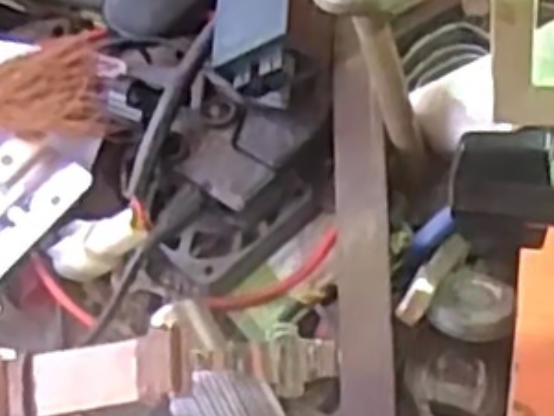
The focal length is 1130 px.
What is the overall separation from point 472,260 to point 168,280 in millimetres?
102

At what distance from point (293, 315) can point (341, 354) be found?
0.02m

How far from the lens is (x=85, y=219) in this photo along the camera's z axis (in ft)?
1.26

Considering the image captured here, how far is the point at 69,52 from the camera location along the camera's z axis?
37.9 centimetres

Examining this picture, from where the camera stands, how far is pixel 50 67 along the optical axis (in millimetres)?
380

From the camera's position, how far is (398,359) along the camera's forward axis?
348 mm

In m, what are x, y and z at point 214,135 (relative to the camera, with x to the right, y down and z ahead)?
(-0.020, -0.024, 0.377)

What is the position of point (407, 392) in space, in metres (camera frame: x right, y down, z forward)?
(0.040, 0.057, 0.343)

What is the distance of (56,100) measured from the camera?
0.38m

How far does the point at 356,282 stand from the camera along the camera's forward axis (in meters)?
0.35

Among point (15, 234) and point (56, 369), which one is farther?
point (15, 234)

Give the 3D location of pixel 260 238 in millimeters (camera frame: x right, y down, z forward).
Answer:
(-5, 10, 381)

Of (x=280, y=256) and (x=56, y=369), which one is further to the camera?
(x=280, y=256)

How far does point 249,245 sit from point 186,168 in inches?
1.33

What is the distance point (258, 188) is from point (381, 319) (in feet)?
0.19

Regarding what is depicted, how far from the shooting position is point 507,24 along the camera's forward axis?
30.5 cm

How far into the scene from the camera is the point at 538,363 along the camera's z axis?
0.31 meters

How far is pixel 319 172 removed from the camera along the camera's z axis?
1.236ft

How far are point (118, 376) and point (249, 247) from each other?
7.0 cm

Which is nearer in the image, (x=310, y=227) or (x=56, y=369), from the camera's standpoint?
(x=56, y=369)

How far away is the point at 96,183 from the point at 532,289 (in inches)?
6.34
